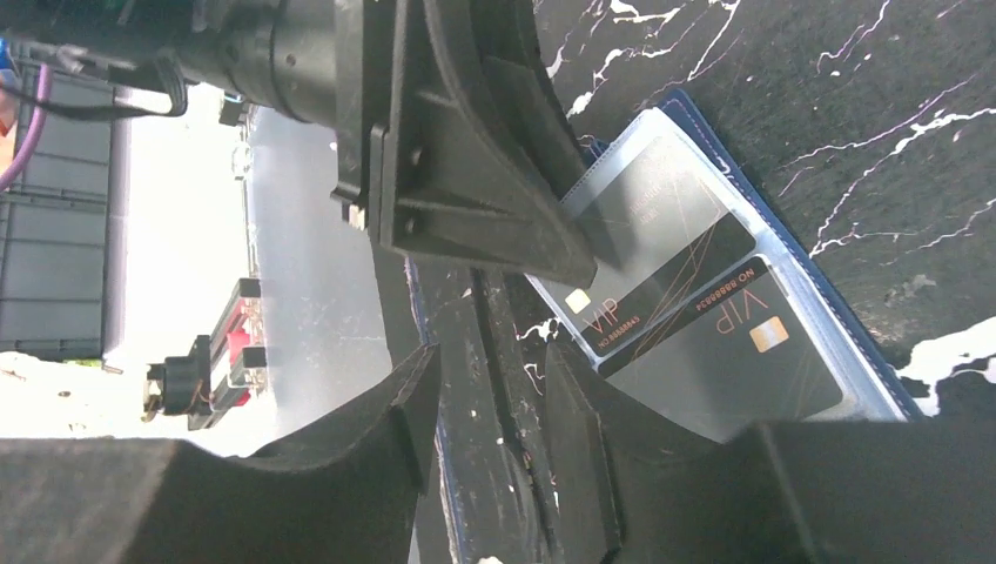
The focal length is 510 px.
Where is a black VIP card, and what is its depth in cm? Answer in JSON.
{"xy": [668, 237], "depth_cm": 19.5}
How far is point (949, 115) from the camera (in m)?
0.144
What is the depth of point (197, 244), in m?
1.182
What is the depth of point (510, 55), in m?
0.193
